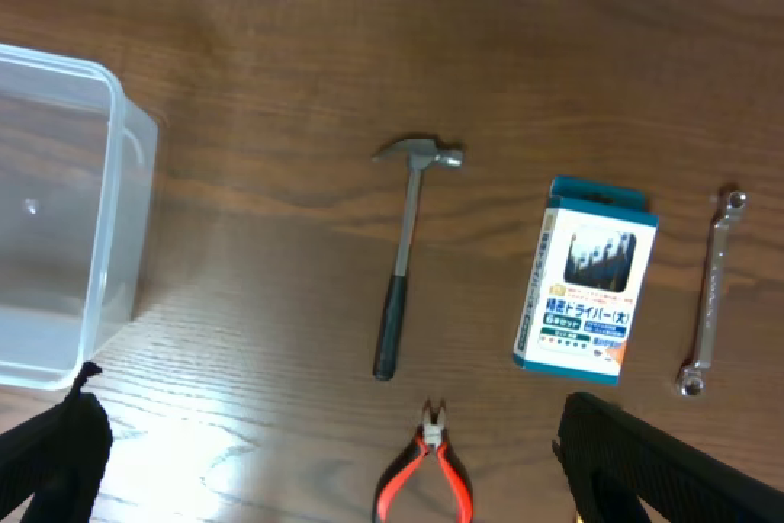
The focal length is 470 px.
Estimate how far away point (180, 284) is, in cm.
36.2
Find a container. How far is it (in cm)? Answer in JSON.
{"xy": [12, 140], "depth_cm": 34.8}
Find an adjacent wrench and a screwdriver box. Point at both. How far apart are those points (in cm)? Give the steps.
Adjacent wrench: pixel (690, 382), depth: about 37.7 cm
Screwdriver box: pixel (600, 227), depth: about 34.4 cm
Difference across the image: about 15.4 cm
Depth difference = 37.7 - 34.4 = 3.3 cm
Distance = sqrt(difference across the image^2 + depth difference^2) = sqrt(15.4^2 + 3.3^2) = 15.7 cm
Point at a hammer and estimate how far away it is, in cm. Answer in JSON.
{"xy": [426, 154], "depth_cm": 34.5}
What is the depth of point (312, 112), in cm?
35.3
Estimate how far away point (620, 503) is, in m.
0.08
